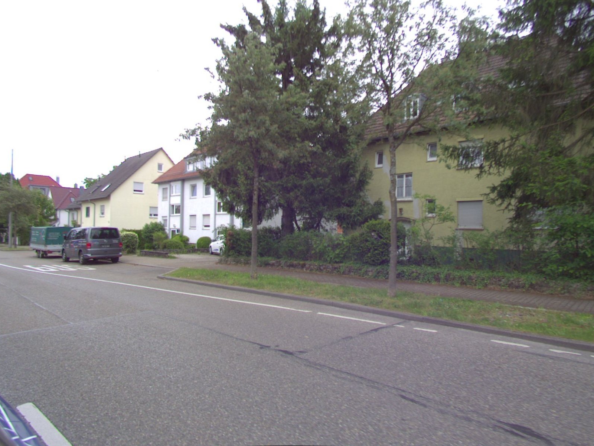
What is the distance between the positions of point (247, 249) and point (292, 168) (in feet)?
14.1

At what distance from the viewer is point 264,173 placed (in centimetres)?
1692

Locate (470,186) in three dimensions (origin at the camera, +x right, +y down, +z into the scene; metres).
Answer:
(8.23, -1.70, 17.68)

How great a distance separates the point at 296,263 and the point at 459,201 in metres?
9.09

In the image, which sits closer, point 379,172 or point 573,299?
point 573,299

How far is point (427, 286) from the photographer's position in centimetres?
1011

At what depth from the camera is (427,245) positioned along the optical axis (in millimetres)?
11094

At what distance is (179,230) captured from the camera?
34591mm

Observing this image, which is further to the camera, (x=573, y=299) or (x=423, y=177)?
(x=423, y=177)

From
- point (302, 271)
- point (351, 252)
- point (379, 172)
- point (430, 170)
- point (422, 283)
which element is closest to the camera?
point (422, 283)

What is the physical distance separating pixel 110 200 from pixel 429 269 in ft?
128

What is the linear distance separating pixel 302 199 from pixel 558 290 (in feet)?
31.3

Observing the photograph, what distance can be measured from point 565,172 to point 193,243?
97.8ft

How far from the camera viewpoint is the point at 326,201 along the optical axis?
16851 mm

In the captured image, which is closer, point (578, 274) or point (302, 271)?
point (578, 274)

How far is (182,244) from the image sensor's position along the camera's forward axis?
28.7m

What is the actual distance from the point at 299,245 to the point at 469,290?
6.65 meters

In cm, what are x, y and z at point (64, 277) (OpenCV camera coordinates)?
(-840, 189, 1324)

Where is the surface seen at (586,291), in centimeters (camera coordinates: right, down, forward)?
(636, 146, 821)

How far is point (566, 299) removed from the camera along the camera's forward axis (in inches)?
322

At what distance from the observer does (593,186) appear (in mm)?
8073

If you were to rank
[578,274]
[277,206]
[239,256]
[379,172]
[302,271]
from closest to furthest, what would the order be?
[578,274] → [302,271] → [277,206] → [239,256] → [379,172]

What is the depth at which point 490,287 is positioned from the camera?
31.3 ft
